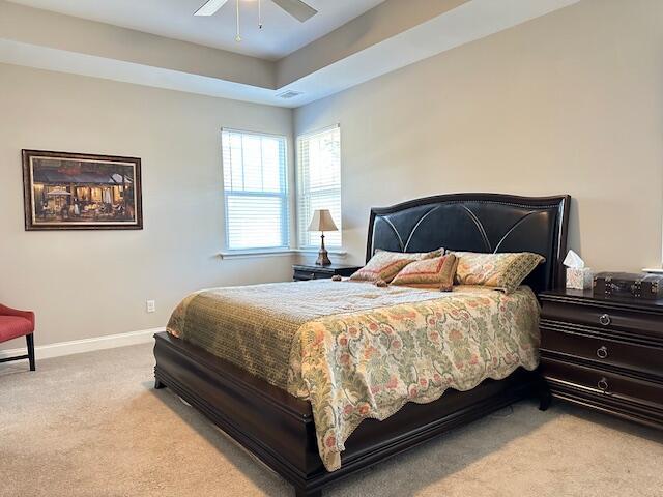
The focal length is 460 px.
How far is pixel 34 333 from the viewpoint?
4289 millimetres

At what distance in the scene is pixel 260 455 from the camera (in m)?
2.19

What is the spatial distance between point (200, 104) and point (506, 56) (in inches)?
129

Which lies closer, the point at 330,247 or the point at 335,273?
the point at 335,273

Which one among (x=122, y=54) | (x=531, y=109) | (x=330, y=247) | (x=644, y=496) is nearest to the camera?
(x=644, y=496)

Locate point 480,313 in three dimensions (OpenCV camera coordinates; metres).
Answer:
(0.89, 0.39, 2.74)

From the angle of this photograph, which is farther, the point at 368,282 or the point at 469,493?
the point at 368,282

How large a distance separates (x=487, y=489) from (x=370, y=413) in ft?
2.03

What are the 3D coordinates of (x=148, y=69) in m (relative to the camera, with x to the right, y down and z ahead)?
(-1.73, -1.69, 4.34)

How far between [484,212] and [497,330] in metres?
1.21

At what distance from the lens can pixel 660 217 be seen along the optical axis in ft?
9.29

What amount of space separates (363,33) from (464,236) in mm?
1951

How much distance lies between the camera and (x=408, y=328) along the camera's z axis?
2377 millimetres

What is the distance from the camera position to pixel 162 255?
4992 mm

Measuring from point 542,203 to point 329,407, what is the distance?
2334 mm

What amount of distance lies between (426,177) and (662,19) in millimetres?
2006

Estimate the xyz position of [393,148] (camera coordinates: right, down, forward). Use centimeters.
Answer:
(62, -100, 459)

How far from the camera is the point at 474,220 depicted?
374 cm

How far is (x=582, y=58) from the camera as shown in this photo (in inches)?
124

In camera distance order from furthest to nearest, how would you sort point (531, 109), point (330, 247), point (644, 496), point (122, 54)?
1. point (330, 247)
2. point (122, 54)
3. point (531, 109)
4. point (644, 496)

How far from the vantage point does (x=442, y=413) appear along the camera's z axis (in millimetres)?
2482

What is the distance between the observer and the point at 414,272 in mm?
3453

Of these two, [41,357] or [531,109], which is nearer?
[531,109]
